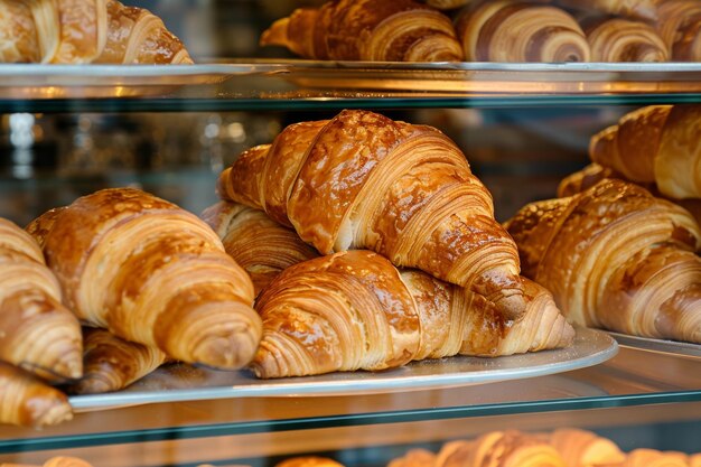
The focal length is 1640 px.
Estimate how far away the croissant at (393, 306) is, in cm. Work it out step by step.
Edges: (256, 353), (574, 329)
Real size ≈ 13.1 cm
Size in pixels = sqrt((574 - 256)^2 + (353 - 329)^2) = 319 px
Distance = focal length * real size / size in pixels = 1640 * 13.1 / 319 = 67.3 cm
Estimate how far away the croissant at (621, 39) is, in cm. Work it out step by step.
Edges: (587, 40), (663, 41)
Real size ≈ 3.5 cm
Size in pixels = sqrt((663 - 587)^2 + (41 - 40)^2) = 76 px
Distance = focal length * real size / size in pixels = 1640 * 3.5 / 76 = 75.5 cm
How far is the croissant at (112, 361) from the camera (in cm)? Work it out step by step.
Edges: (68, 389), (168, 359)
Real size ≈ 4.1 cm
Size in pixels = sqrt((168 - 68)^2 + (389 - 359)^2) = 104 px
Distance = focal length * real size / size in pixels = 1640 * 4.1 / 104 = 64.7 cm
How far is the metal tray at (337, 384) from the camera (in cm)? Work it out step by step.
Edges: (72, 397), (617, 349)
Real size ≈ 22.0 cm
Size in pixels = sqrt((617 - 72)^2 + (397 - 349)^2) = 547 px
Distance = focal length * real size / size in pixels = 1640 * 22.0 / 547 = 66.0 cm
